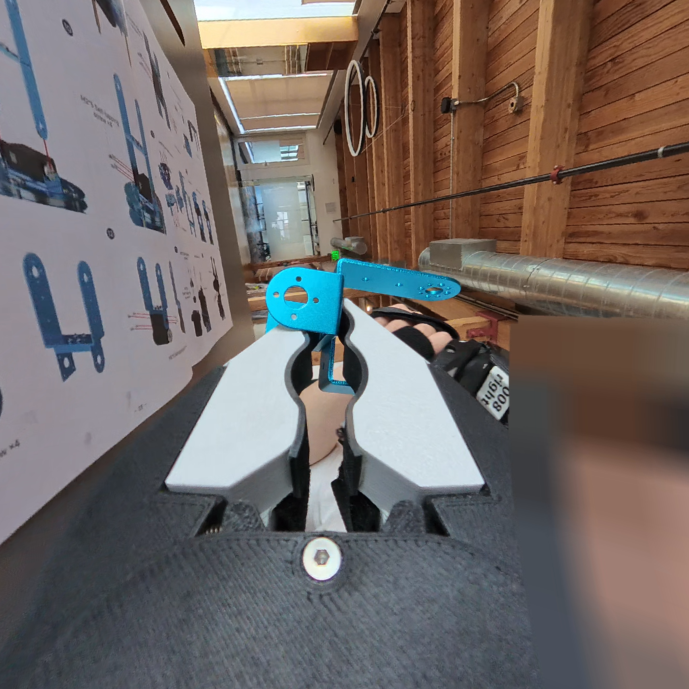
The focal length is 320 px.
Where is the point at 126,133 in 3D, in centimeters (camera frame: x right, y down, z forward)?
(-11.8, -11.5, 16.7)

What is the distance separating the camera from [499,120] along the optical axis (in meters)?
3.19

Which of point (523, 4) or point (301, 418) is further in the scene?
point (523, 4)

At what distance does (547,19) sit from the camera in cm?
217.8

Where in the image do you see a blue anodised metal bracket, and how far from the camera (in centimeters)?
(305, 301), 12.7 centimeters

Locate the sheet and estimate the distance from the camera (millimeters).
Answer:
[50, 238], 115 millimeters

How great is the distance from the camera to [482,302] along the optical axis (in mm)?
3210

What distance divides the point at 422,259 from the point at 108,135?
390.4cm

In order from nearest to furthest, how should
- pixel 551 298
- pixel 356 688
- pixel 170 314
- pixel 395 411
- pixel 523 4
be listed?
pixel 356 688, pixel 395 411, pixel 170 314, pixel 551 298, pixel 523 4

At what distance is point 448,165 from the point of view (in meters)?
4.19

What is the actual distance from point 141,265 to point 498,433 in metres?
0.18

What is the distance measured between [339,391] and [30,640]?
104 mm

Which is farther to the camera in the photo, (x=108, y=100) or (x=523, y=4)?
(x=523, y=4)

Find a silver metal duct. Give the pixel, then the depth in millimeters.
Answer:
(572, 285), 1889 millimeters

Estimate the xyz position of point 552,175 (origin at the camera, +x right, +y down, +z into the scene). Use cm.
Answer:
(128.1, -104.9, 201.8)

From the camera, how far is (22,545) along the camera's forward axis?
0.10m

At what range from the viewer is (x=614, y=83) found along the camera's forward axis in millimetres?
2131

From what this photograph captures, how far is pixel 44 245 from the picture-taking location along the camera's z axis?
11.2cm

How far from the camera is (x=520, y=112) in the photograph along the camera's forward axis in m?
2.92

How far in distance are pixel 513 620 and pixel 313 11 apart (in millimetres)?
6890
